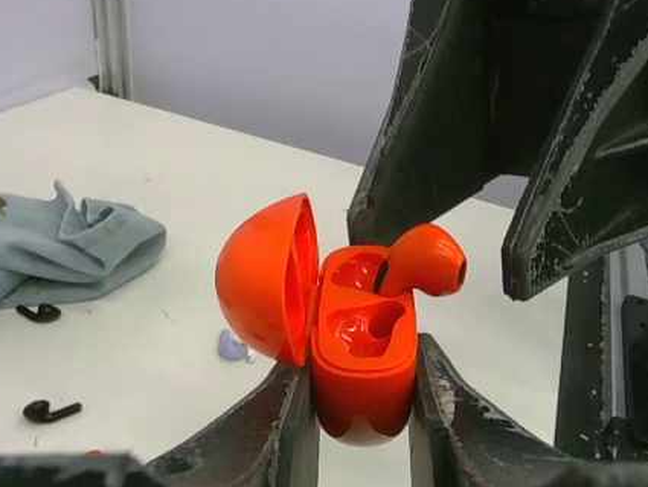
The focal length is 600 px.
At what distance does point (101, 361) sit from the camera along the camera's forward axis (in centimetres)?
42.7

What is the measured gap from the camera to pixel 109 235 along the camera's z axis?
0.45 meters

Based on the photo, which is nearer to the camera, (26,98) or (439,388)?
(439,388)

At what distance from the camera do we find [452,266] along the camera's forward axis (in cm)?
11.9

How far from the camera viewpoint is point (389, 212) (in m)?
0.15

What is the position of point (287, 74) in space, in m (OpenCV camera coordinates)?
(-0.048, -0.228, 0.821)

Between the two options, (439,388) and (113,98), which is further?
(113,98)

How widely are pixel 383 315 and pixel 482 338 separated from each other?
398 mm

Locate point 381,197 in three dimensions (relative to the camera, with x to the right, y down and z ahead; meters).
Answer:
(0.015, -0.012, 0.152)

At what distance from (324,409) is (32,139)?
698mm

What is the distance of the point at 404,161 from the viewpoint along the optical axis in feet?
0.51

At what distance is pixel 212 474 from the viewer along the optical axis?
6.8cm

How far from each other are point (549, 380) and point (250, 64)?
1.929ft

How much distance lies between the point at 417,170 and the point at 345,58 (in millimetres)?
654

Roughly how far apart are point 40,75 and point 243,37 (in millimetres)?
268

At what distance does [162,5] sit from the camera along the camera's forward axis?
2.771 feet

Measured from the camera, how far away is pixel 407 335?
0.11 m

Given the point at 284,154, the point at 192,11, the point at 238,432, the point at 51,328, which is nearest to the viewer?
the point at 238,432

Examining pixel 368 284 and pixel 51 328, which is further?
pixel 51 328

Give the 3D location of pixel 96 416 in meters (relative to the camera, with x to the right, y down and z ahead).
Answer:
(-0.144, 0.110, 0.386)

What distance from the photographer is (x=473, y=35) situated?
0.17 meters

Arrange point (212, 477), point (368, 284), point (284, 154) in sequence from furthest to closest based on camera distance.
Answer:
point (284, 154) → point (368, 284) → point (212, 477)

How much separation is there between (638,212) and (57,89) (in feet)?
2.79
